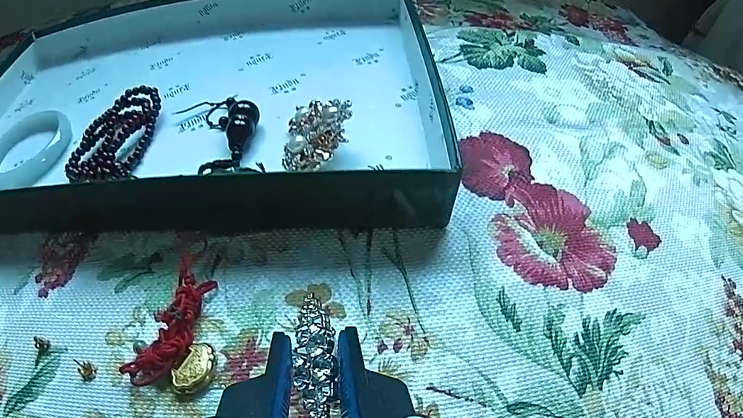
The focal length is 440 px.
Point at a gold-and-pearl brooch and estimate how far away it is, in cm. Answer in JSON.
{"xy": [318, 135], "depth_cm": 20.5}
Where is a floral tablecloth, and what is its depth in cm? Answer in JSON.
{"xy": [595, 331], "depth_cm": 14.8}
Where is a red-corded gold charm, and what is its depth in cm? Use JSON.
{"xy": [190, 366], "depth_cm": 15.0}
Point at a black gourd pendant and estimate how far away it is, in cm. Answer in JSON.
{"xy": [238, 125], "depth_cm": 21.9}
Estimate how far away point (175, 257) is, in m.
0.19
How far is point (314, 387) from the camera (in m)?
0.12
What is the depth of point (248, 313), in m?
0.17
